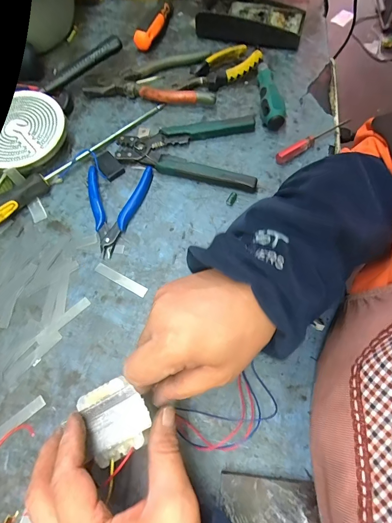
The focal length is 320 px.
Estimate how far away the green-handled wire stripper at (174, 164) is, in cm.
42.0
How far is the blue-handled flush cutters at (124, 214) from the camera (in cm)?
38.7
